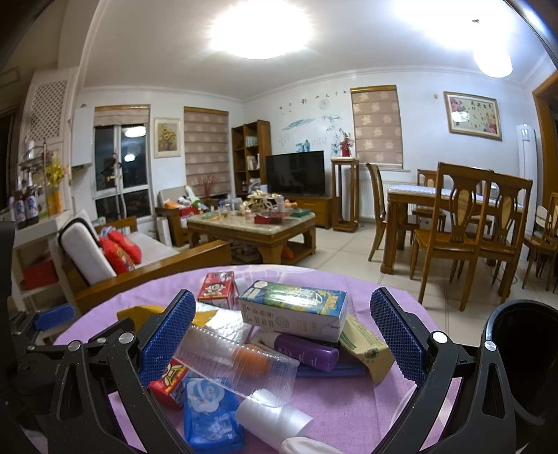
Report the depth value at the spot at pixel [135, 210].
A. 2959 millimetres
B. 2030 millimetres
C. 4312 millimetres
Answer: A
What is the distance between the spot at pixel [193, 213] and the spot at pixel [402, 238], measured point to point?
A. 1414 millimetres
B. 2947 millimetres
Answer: B
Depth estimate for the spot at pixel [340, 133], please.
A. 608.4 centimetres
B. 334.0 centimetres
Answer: B
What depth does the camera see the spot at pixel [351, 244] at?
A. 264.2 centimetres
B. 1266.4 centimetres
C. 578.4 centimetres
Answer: A
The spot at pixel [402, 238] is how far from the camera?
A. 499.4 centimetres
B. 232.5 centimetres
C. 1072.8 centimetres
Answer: B
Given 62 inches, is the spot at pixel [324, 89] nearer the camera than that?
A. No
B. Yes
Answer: A
